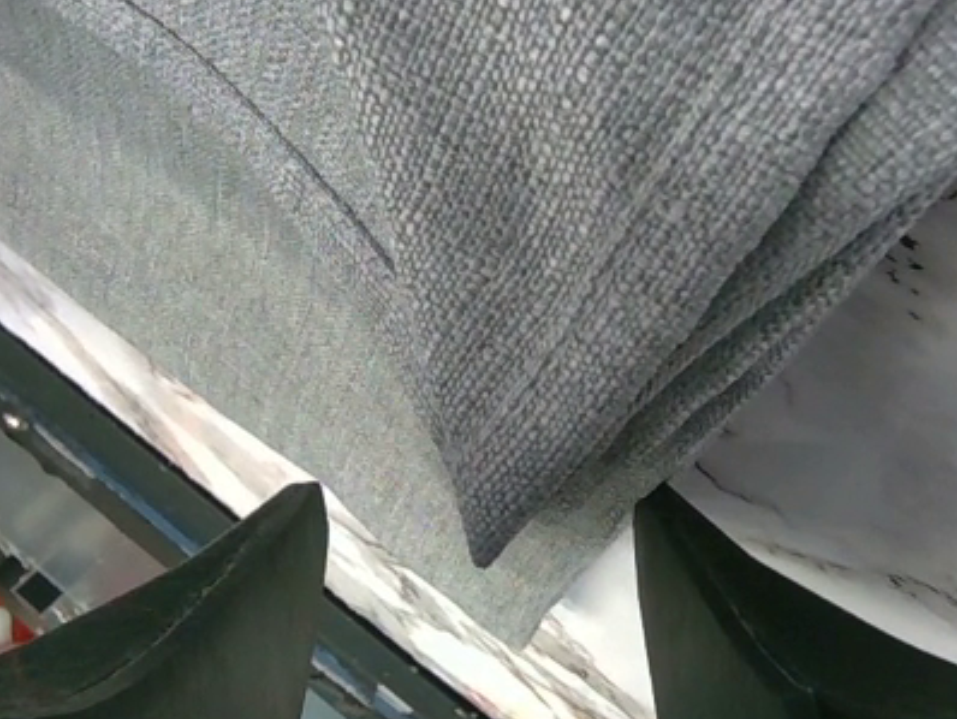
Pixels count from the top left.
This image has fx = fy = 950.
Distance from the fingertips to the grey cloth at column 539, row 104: 76 millimeters.
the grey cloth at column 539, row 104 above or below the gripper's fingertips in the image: Above.
